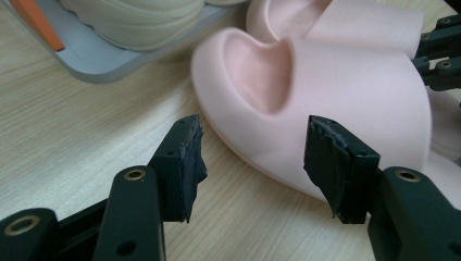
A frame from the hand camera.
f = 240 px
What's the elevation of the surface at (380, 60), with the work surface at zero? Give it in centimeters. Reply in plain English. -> Relative to the work surface, the height of the surface at (380, 60) is 7.3 centimeters.
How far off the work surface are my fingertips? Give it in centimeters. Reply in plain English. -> The tool tip's height over the work surface is 6.7 centimeters.
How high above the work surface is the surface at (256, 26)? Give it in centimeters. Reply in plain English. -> Relative to the work surface, the height of the surface at (256, 26) is 2.7 centimeters.
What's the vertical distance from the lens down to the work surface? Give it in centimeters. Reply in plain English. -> The lens's height over the work surface is 16.4 centimeters.
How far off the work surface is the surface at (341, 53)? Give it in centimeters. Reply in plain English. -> Measured up from the work surface, the surface at (341, 53) is at 6.4 centimeters.
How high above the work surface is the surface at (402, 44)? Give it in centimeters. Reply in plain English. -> Measured up from the work surface, the surface at (402, 44) is at 7.5 centimeters.
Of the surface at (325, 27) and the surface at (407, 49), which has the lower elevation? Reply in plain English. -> Of the surface at (325, 27) and the surface at (407, 49), the surface at (325, 27) is lower.
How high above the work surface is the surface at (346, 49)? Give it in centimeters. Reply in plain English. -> Relative to the work surface, the height of the surface at (346, 49) is 6.4 centimeters.
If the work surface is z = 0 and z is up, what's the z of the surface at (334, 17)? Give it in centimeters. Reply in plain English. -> Measured up from the work surface, the surface at (334, 17) is at 5.8 centimeters.
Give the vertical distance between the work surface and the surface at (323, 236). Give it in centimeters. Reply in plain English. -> The surface at (323, 236) is 0.0 centimeters above the work surface.
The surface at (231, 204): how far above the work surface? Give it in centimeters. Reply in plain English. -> Relative to the work surface, the height of the surface at (231, 204) is 0.0 centimeters.
